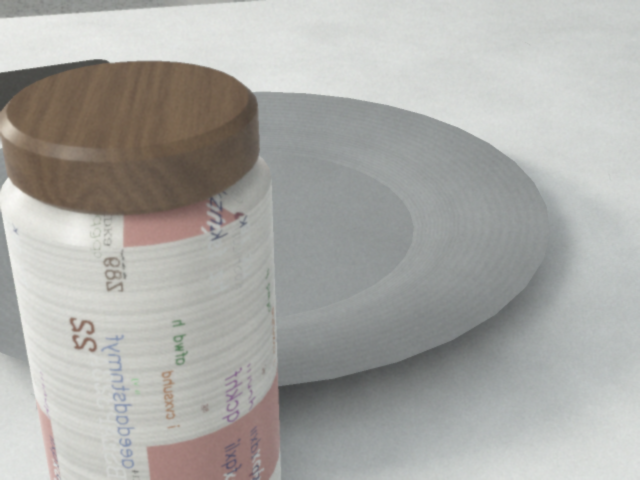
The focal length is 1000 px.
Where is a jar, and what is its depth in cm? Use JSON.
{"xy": [145, 271], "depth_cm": 20.7}
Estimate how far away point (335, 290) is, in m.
0.368
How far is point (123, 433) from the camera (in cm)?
22.7
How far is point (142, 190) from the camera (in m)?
0.200
